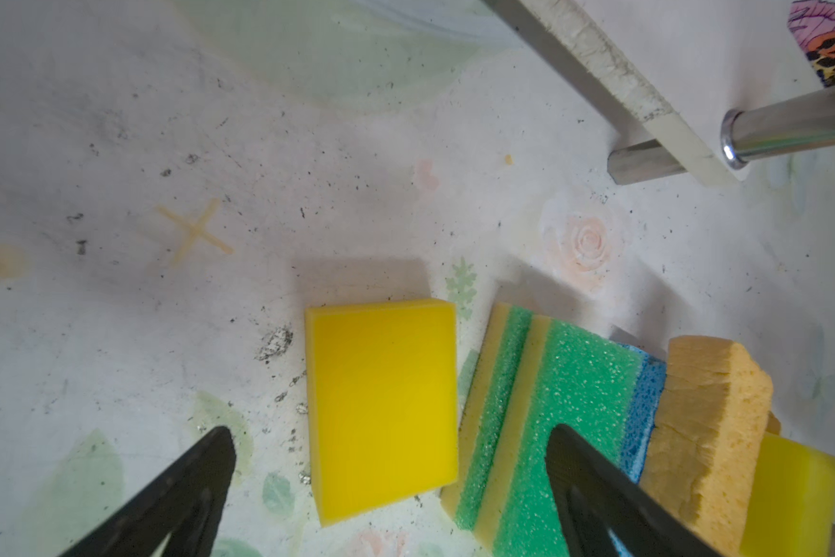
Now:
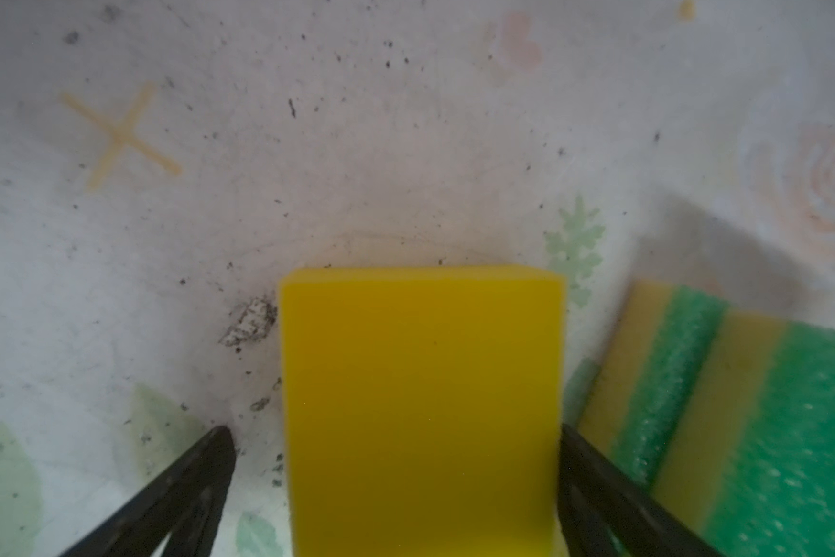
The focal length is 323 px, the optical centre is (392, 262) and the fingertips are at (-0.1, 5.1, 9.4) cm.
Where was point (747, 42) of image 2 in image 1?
[538, 176]
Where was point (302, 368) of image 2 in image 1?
[322, 366]
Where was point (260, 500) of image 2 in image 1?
[280, 463]
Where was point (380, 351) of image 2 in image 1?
[365, 350]
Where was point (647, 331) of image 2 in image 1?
[499, 330]
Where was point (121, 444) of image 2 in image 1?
[185, 435]
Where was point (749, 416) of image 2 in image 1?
[539, 365]
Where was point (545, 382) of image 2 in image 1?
[448, 365]
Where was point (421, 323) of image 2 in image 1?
[386, 333]
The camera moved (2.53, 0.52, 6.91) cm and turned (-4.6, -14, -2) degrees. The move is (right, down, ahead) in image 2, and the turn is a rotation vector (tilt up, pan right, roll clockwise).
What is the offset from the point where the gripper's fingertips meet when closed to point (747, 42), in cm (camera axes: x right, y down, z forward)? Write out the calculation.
Same point in image 1: (538, 176)
Lens distortion: small
Corrected for the turn = (538, 176) rotated by (4.6, 14, 2) degrees = (658, 138)
Shift in y = 138 - 42 = 96 px
Pixels from centre = 138 - 262 = -124 px
Depth = (focal length * move down - pixels from centre * move ahead) / shift = (323 * 0.52 - (-124) * 6.91) / 96 = (167.96 - (-856.84)) / 96 = 1024.8 / 96 = 10.7 cm
Right of the camera ~ 11.8 cm
Down from the camera ~ -6.9 cm
From the fingertips = (right, down, depth) - fingertips = (11.8, -6.9, 10.7) - (-0.1, 5.1, 9.4) = (11.9, -12.0, 1.3) cm
Between the fingers? no
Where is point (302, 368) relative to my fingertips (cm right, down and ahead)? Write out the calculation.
Same point in image 1: (322, 366)
Lens distortion: small
Corrected for the turn = (322, 366) rotated by (4.6, 14, 2) degrees = (400, 335)
Shift in x = 400 - 302 = 98 px
Pixels from centre = 400 - 392 = 8 px
Depth = (focal length * move right - pixels from centre * move ahead) / shift = (323 * 2.53 - 8 * 6.91) / 98 = (817.19 - 55.28) / 98 = 761.91 / 98 = 7.8 cm
Right of the camera ~ -2.2 cm
Down from the camera ~ 2.4 cm
From the fingertips = (right, down, depth) - fingertips = (-2.2, 2.4, 7.8) - (-0.1, 5.1, 9.4) = (-2.1, -2.7, -1.6) cm
Between the fingers? no
